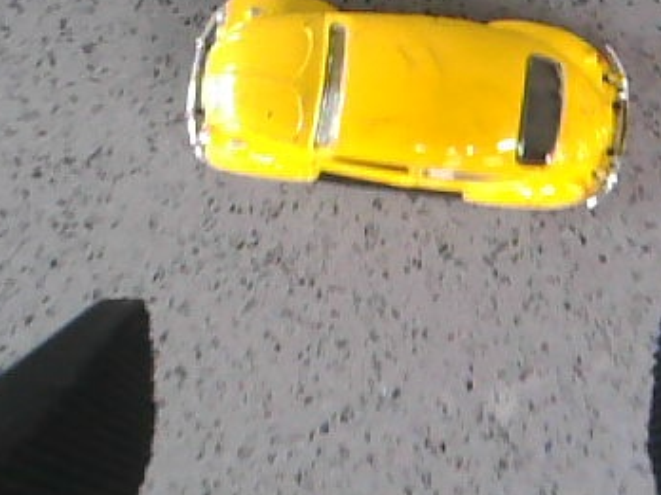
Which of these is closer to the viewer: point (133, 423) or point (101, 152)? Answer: Point (133, 423)
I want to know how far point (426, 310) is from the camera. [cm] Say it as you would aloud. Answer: Twenty-five centimetres
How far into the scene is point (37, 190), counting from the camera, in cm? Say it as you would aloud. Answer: Twenty-seven centimetres
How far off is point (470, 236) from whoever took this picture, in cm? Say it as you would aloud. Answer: Twenty-five centimetres
